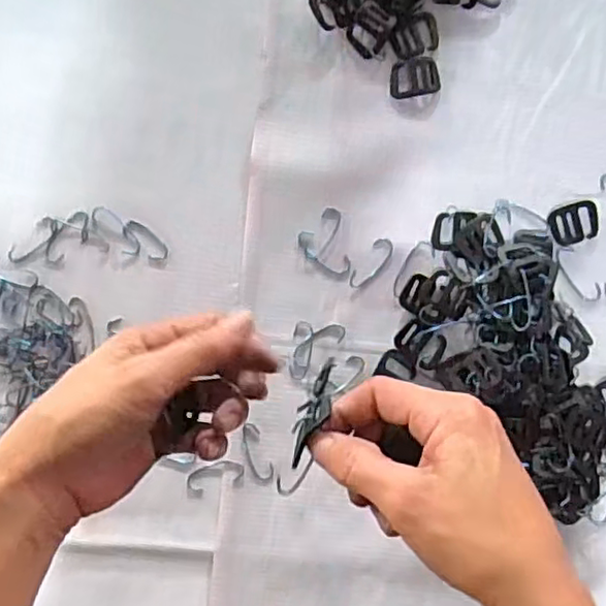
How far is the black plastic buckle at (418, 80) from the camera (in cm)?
43.5
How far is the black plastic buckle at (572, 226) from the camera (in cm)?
43.4
